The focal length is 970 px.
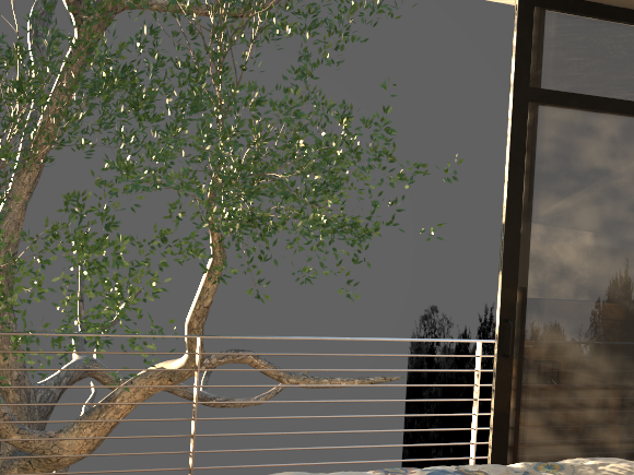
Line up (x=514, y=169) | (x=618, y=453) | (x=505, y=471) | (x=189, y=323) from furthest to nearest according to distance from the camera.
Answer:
(x=189, y=323), (x=618, y=453), (x=514, y=169), (x=505, y=471)

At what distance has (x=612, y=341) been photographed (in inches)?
180

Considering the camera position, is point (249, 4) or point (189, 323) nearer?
point (249, 4)

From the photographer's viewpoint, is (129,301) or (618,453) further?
(129,301)

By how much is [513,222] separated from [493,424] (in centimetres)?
91

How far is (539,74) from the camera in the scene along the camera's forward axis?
4.36 meters

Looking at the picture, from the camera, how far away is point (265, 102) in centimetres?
795

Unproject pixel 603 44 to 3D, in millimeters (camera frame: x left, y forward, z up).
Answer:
(-1339, 4496, 903)

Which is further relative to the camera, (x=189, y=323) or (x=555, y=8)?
(x=189, y=323)

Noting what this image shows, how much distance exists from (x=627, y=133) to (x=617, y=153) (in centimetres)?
11

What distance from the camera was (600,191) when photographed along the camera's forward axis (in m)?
4.51

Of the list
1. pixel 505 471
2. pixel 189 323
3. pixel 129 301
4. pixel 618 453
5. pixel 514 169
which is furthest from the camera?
pixel 189 323

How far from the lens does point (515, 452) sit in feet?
14.4

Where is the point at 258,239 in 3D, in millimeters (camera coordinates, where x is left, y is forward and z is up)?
(432, 7124, -15)

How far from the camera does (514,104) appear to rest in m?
4.31

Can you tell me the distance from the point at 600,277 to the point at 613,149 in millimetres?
609

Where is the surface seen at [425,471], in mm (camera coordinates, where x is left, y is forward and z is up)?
(-343, 3072, -740)

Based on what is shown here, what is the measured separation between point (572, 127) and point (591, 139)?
0.12 meters

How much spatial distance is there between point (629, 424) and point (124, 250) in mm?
4272

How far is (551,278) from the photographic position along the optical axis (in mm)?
4423

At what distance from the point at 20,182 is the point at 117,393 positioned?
308 cm

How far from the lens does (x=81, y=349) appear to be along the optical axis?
557 inches

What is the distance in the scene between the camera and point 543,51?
172 inches
